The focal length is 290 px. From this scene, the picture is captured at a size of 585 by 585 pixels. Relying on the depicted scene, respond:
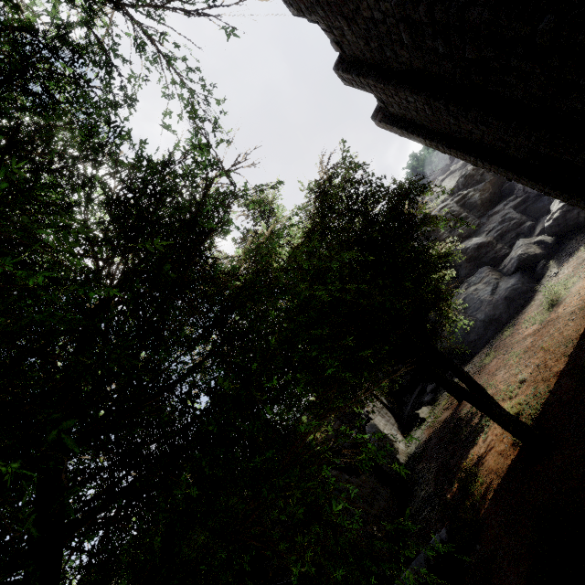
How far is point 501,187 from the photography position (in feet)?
88.0

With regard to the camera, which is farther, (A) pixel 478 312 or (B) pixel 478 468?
(A) pixel 478 312

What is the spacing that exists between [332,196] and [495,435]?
33.6 feet

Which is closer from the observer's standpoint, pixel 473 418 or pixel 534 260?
pixel 473 418

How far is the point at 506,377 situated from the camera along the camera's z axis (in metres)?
13.0

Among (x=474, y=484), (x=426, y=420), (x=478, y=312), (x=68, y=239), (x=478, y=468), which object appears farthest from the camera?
(x=478, y=312)

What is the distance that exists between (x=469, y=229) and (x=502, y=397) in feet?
57.2

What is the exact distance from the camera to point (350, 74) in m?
11.4

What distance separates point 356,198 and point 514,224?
20558mm

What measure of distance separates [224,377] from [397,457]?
17523 mm

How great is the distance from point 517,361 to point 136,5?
16677mm

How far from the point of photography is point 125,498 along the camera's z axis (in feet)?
6.68

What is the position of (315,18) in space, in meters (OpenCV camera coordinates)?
(0.69, -8.10, 8.66)

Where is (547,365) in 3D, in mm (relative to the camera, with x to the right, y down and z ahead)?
(9403, 2684, 10805)

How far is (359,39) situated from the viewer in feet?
30.9

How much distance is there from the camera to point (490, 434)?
1088 cm

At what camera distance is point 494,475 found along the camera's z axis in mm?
9016

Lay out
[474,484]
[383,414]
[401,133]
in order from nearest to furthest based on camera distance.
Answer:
1. [474,484]
2. [401,133]
3. [383,414]

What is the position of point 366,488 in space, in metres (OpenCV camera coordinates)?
(3.15, 8.38, 12.51)

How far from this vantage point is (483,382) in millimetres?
14891

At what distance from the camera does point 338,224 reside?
407 inches

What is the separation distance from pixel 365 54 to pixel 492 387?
14.8 m

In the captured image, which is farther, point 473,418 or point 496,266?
point 496,266
